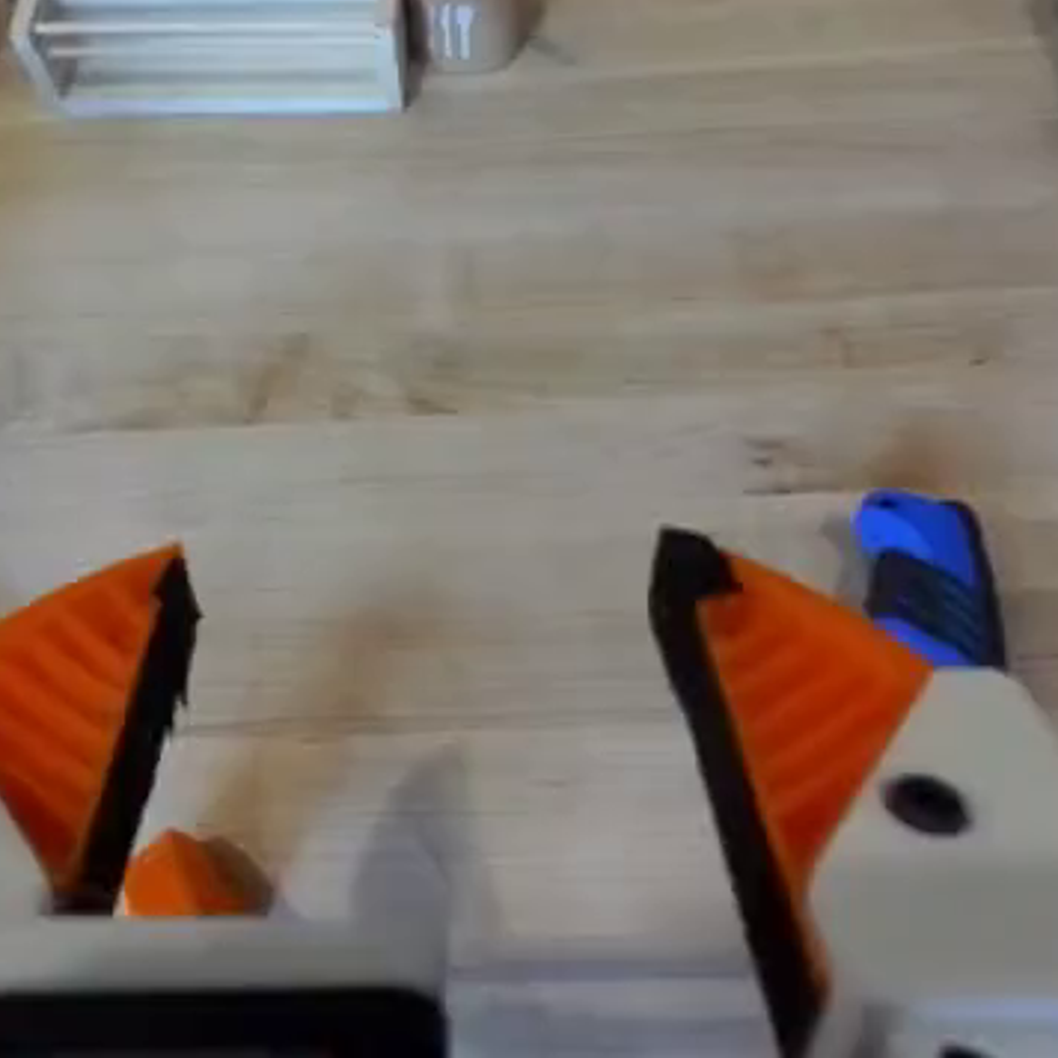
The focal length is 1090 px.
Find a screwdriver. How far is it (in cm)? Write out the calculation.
Location: (922, 572)
Opposite edges: (867, 589), (991, 572)
Span in pixels = sqrt((991 - 867)^2 + (589 - 572)^2) = 125 px
Actual span: about 4.3 cm
Distance from the camera = focal length * actual span / span in pixels = 1090 * 4.3 / 125 = 37.5 cm
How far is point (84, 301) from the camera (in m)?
0.490
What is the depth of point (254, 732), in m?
0.419
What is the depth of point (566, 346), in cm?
46.7
